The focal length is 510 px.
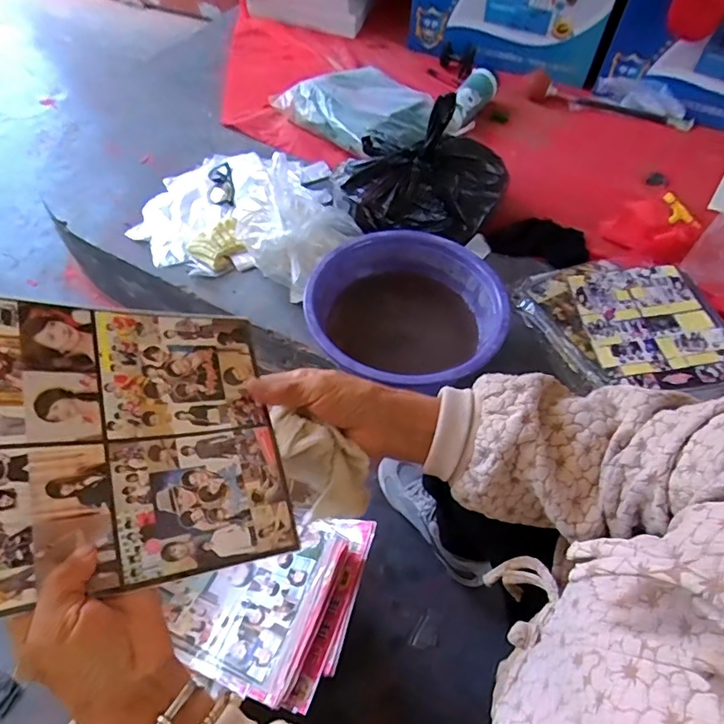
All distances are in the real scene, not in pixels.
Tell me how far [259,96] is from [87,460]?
4.174ft

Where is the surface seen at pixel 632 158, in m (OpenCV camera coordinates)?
(0.592, -0.437, 1.184)

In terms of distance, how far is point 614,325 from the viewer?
842mm

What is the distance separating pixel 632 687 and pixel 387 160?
851mm

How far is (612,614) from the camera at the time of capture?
0.822ft

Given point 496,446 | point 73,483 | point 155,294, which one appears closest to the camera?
point 73,483

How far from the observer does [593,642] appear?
228 millimetres

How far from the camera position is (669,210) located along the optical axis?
3.427ft

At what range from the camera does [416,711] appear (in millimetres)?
645

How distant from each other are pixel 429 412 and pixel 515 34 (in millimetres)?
1296

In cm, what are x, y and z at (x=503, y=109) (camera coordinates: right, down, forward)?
(33.5, -59.2, 129.1)

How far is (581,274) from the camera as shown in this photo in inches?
35.91

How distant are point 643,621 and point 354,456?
216 millimetres

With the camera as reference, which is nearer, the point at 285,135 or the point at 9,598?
the point at 9,598

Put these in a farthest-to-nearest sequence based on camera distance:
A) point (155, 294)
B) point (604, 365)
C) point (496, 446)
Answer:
point (155, 294)
point (604, 365)
point (496, 446)

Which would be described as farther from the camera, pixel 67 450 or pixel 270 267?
pixel 270 267

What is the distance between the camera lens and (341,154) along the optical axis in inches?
44.43

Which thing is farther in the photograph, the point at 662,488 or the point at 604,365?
the point at 604,365

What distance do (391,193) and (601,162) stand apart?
1.702 ft

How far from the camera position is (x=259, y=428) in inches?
14.60

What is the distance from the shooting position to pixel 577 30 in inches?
51.75

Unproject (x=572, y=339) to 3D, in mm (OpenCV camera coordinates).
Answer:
(337, -32, 834)

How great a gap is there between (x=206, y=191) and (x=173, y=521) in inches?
33.59
